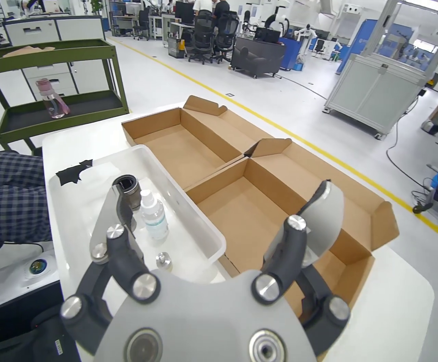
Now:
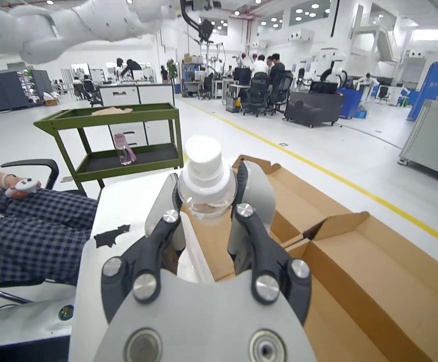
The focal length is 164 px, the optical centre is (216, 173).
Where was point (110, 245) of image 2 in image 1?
[75, 181]
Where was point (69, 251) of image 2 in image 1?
[24, 208]
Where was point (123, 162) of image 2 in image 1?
[53, 115]
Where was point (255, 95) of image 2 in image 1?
[200, 37]
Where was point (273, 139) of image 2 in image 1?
[220, 89]
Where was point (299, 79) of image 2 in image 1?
[244, 23]
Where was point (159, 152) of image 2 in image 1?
[97, 101]
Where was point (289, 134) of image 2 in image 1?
[235, 84]
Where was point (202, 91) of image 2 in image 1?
[137, 29]
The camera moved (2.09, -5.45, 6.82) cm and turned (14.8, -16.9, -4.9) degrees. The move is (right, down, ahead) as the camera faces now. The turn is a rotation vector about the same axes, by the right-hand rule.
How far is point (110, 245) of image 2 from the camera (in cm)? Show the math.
Match in image 1: (75, 181)
Lens distortion: too large to triangulate
Estimated depth ≈ 30.3 cm
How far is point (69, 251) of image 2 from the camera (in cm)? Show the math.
Match in image 1: (24, 208)
Lens distortion: too large to triangulate
Estimated depth ≈ 46.5 cm
